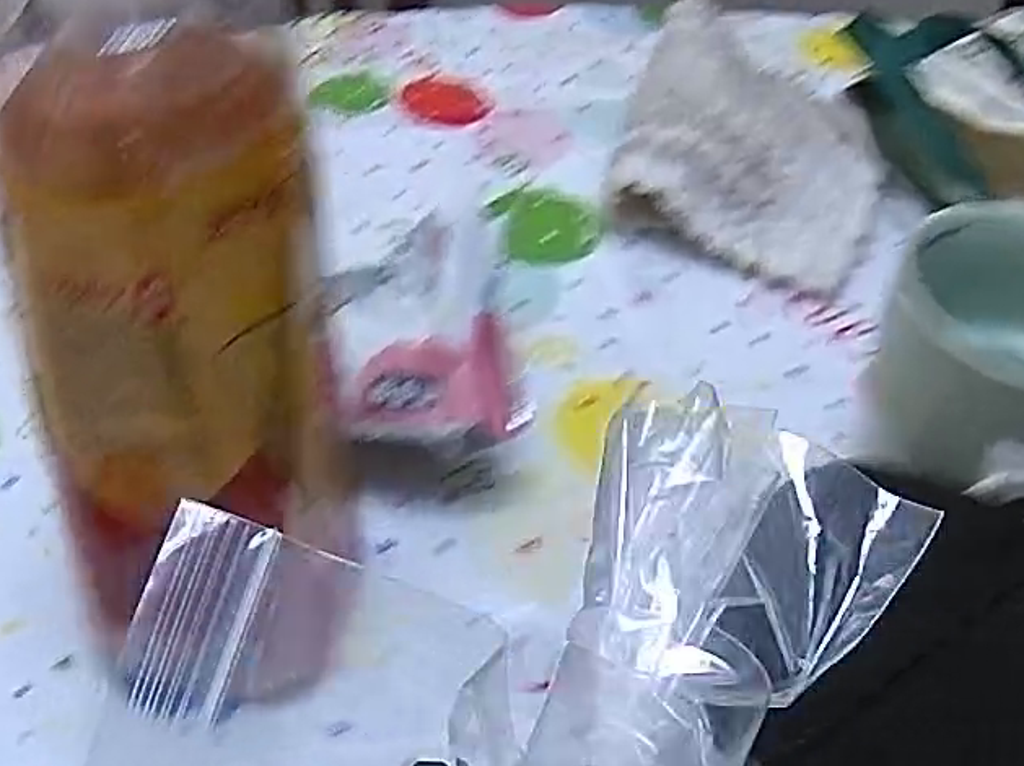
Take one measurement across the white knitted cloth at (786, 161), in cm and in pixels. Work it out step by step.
True size: about 10.2 cm
Edges: (632, 96), (876, 200)
Size in pixels = sqrt((876 - 632)^2 + (200 - 96)^2) = 265 px
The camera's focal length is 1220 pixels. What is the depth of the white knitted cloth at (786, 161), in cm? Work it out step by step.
Depth = focal length * true size / size in pixels = 1220 * 10.2 / 265 = 47.0 cm
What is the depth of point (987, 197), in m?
0.448
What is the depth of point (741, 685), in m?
0.156
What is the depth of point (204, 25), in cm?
19.0
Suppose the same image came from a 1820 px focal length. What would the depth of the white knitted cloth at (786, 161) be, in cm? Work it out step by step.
Depth = focal length * true size / size in pixels = 1820 * 10.2 / 265 = 70.1 cm
